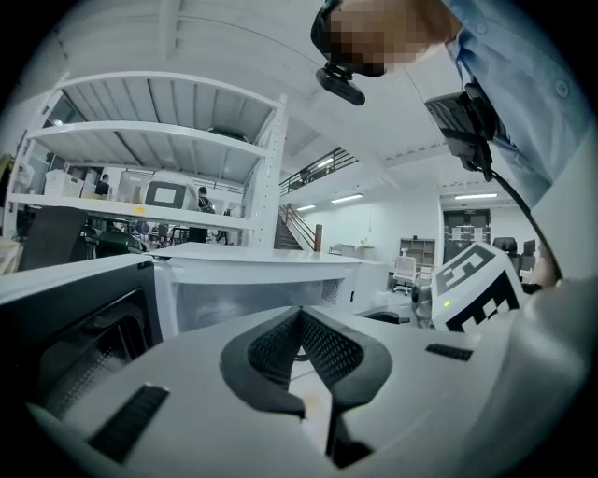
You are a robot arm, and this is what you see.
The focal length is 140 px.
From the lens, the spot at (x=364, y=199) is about 4.12 metres away.
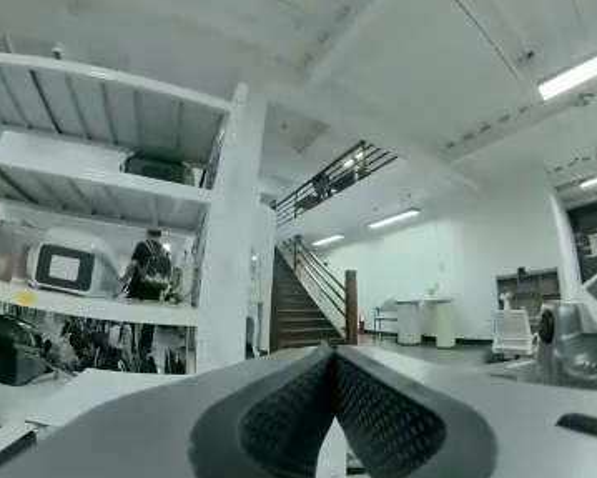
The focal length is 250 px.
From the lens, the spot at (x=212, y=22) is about 1.43 metres away.
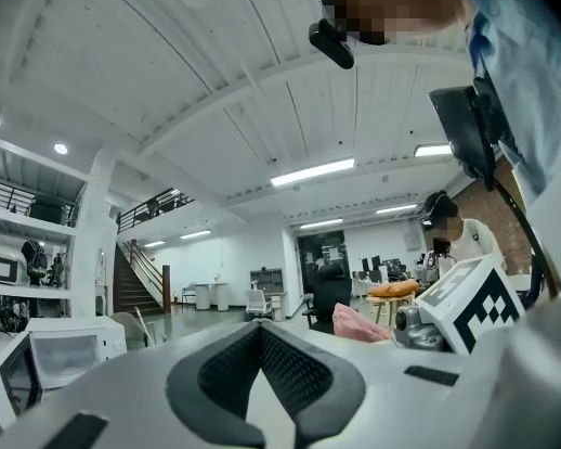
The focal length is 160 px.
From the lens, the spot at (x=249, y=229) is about 4.50 metres away.
